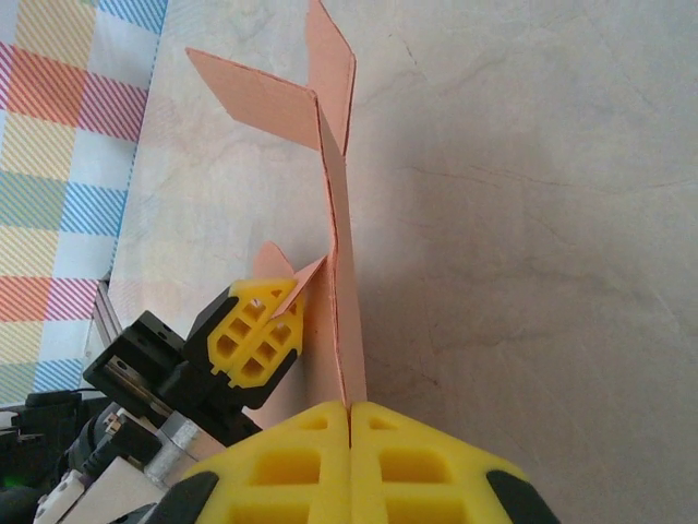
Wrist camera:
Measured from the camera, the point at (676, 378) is 6.2 inches away.
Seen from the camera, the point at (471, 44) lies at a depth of 9.2 inches.
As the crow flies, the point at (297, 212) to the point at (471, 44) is 6.8 inches.
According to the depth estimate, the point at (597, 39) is 7.4 inches from the camera.
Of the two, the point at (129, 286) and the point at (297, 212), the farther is the point at (129, 286).
